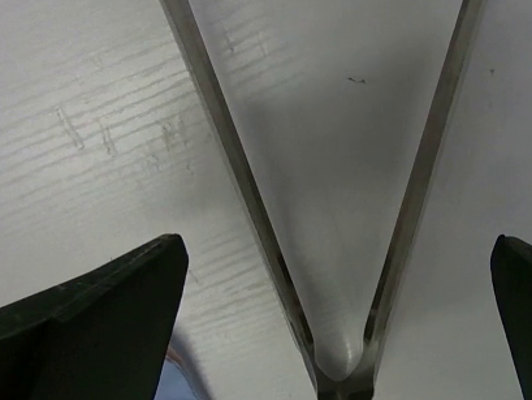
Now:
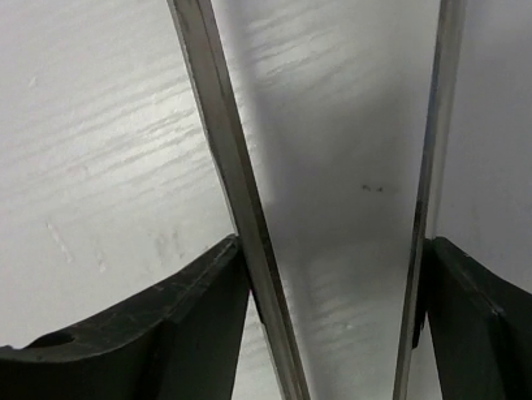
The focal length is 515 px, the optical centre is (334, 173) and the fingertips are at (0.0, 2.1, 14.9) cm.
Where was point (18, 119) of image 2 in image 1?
[36, 11]
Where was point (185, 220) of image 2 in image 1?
[190, 109]
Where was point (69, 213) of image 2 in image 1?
[81, 102]
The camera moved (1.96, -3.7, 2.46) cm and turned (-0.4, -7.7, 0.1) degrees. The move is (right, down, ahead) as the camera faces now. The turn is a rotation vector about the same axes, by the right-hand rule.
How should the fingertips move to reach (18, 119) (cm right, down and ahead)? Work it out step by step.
Match in image 1: (36, 11)
Lens distortion: small
Without the rotation = (36, 11) rotated by (0.4, 7.7, -0.1) degrees = (121, 18)
Parallax in x = 121 - 18 = 103 px
Pixels from centre = 121 - 334 = -213 px
Depth = (focal length * move right - pixels from centre * move ahead) / parallax = (515 * 1.96 - (-213) * 2.46) / 103 = (1009.4 - (-523.98)) / 103 = 1533.38 / 103 = 14.9 cm
Right of the camera ~ -9.3 cm
Down from the camera ~ -1.6 cm
From the fingertips = (right, down, depth) - fingertips = (-9.3, -1.6, 14.9) - (0.0, 2.1, 14.9) = (-9.3, -3.7, 0.0) cm
Between the fingers? no
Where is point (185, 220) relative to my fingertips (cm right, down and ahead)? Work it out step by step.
Match in image 1: (190, 109)
Lens distortion: small
Without the rotation = (190, 109) rotated by (0.4, 7.7, -0.1) degrees = (262, 107)
Parallax in y = 107 - 220 = -113 px
Pixels from centre = 107 - 173 = -66 px
Depth = (focal length * move down - pixels from centre * move ahead) / parallax = (515 * (-3.7) - (-66) * 2.46) / (-113) = (-1905.5 - (-162.36)) / (-113) = -1743.14 / (-113) = 15.4 cm
Right of the camera = (x - centre x) * depth / focal length = (185 - 334) * 15.4 / 515 = -4.5 cm
Down from the camera = (y - centre y) * depth / focal length = (220 - 173) * 15.4 / 515 = 1.4 cm
From the fingertips = (right, down, depth) - fingertips = (-4.5, 1.4, 15.4) - (0.0, 2.1, 14.9) = (-4.5, -0.7, 0.5) cm
Between the fingers? maybe
